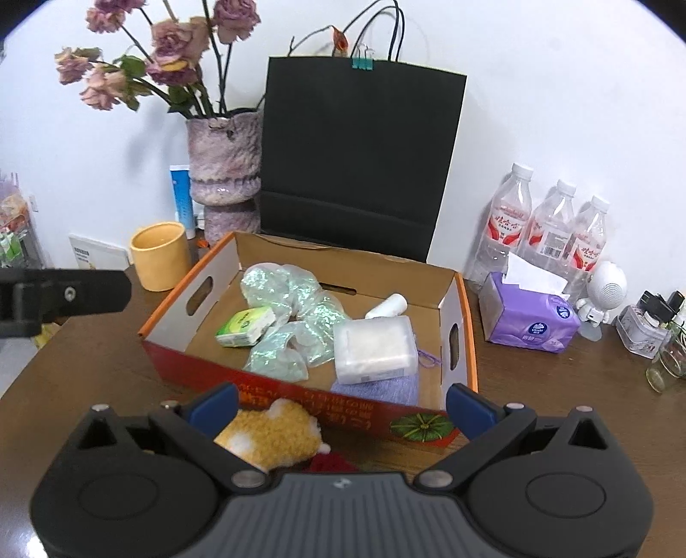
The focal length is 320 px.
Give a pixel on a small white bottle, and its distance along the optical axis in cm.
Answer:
(388, 306), 41.1 cm

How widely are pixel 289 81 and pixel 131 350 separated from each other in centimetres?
40.5

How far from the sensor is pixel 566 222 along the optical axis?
39.0cm

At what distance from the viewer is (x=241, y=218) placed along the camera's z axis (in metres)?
0.517

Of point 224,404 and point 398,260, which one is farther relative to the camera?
point 398,260

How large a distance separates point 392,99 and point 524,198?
0.239 metres

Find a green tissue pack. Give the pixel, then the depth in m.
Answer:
(244,326), 0.336 m

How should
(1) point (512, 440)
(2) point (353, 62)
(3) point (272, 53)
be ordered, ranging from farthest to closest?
(3) point (272, 53)
(2) point (353, 62)
(1) point (512, 440)

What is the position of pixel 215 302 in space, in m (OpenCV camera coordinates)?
(-0.180, -0.010, 0.425)

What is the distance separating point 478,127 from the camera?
15.52 inches

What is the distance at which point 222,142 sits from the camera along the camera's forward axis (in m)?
0.408

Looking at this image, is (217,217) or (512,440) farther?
(217,217)

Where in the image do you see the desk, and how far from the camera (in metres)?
(557, 386), 0.363 metres

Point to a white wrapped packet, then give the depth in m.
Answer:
(375, 350), 0.323 m

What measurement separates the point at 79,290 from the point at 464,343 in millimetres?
332

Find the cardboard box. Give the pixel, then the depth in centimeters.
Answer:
(464, 326), 33.9 centimeters

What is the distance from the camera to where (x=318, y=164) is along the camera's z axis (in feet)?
1.281

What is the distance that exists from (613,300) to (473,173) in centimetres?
32.5

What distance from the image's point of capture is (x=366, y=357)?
1.046 feet

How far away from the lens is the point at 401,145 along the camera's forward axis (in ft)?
1.125

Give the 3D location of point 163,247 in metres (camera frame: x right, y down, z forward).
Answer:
(-0.260, -0.090, 0.405)

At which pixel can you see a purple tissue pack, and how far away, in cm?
(529, 320), 37.9 cm

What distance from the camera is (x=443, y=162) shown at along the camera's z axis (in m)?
0.338
